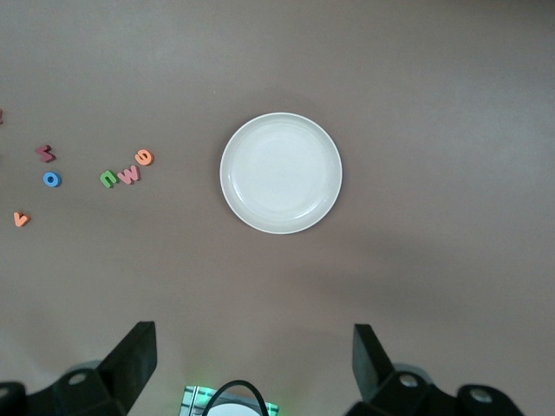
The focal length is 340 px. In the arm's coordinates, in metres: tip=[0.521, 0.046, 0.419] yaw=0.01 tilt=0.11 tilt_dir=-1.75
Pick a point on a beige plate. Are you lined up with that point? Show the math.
Beige plate: pixel (281, 173)
Spot straight below the gripper: (275, 190)
Offset right in the image: about 0.010 m
Offset up in the image: about 0.030 m
Image right, in the arm's axes = (cos(yaw), sin(yaw)) = (cos(0.01), sin(0.01)) = (1.000, 0.010)
Image up, in the arm's axes = (-sin(yaw), cos(yaw)) = (-0.010, 1.000)
Move = offset right * image right + offset up * image up = 0.010 * (1.000, 0.010) + 0.030 * (-0.010, 1.000) = (0.010, 0.030) m
New position = tip + move = (0.521, 0.046) + (0.010, 0.030) = (0.531, 0.076) m
Length of the move = sqrt(0.010^2 + 0.030^2) = 0.032 m
Lined up (within 0.02 m)? 0.032 >= 0.02, so no
